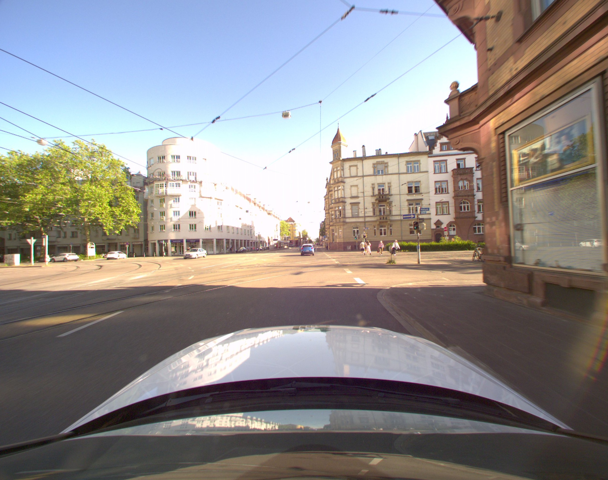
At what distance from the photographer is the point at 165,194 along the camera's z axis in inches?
1840

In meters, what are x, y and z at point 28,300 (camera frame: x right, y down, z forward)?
(-8.68, 1.90, 7.05)

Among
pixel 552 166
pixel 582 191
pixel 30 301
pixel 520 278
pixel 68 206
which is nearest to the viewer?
pixel 582 191

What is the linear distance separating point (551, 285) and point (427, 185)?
42.8 metres

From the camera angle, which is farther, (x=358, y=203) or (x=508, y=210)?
(x=358, y=203)

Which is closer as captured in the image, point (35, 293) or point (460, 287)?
point (460, 287)

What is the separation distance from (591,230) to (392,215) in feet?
134

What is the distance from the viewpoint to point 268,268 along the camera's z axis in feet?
49.6

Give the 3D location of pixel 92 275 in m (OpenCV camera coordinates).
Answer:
(-14.06, 2.34, 14.81)

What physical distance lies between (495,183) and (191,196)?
5189cm

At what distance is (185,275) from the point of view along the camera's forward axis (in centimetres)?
1242

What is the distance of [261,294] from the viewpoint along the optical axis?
7.00 meters

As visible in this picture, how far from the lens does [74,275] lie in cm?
1528

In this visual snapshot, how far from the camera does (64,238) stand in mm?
56640

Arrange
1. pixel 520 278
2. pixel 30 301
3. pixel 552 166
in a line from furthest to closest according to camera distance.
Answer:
pixel 30 301
pixel 520 278
pixel 552 166

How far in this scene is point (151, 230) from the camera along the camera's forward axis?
4822 cm

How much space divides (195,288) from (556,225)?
1009 centimetres

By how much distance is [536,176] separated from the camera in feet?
15.2

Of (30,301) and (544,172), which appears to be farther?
(30,301)

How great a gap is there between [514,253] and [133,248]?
2827 inches

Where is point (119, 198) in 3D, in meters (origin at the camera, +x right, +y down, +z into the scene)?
(-40.78, -8.62, 49.03)

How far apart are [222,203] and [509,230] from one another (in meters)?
54.5

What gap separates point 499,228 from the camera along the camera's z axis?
18.1ft
